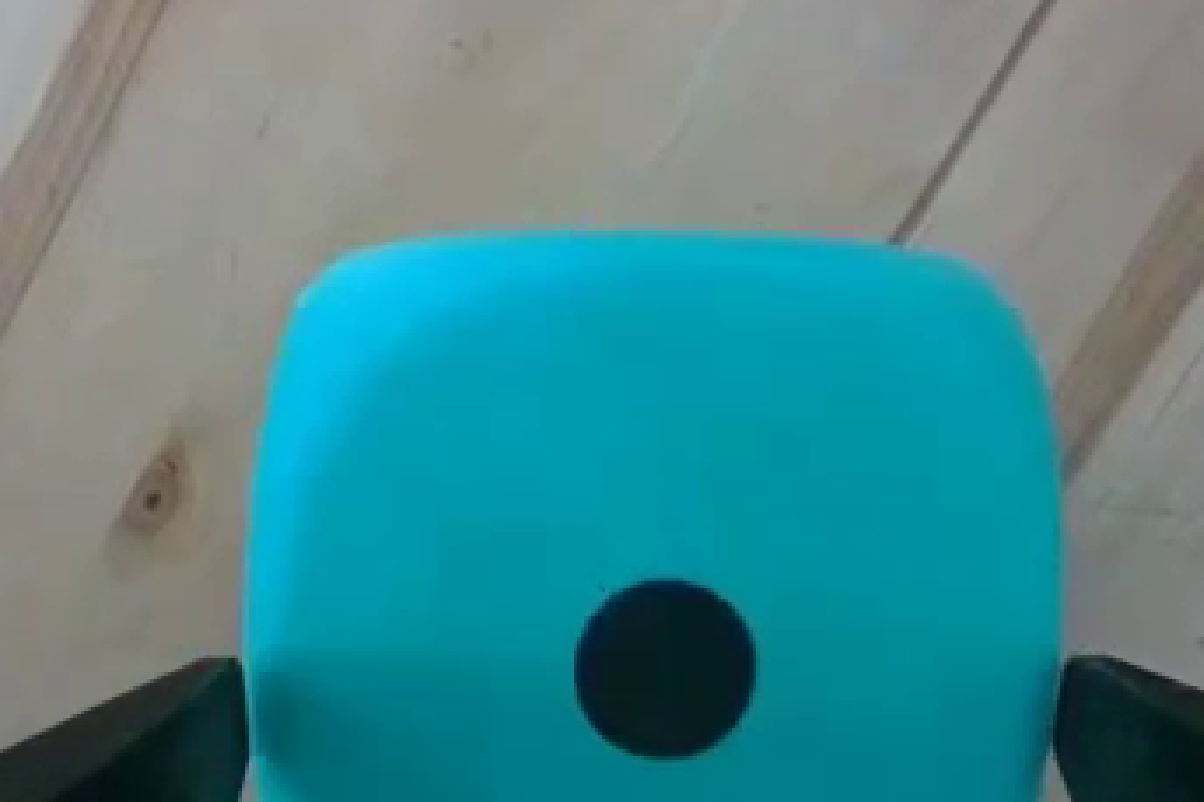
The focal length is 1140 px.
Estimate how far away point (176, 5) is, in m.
0.18
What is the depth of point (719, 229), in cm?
18.1
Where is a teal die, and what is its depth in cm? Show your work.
Location: (652, 583)
Opposite edges: (246, 632), (1055, 632)
Size in pixels = 1055 - 246 = 809 px
Real size ~ 7.7 cm
Distance from the camera = focal length * real size / size in pixels = 1140 * 7.7 / 809 = 10.9 cm
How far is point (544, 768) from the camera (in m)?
0.11
